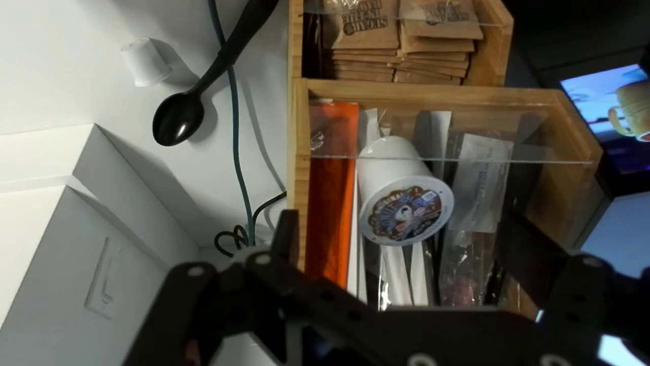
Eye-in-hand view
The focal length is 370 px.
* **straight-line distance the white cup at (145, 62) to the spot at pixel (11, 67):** 19.7 centimeters
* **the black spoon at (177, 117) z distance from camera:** 54.4 centimeters
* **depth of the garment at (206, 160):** Not visible
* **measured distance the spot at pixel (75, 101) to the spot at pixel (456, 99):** 54.9 centimeters
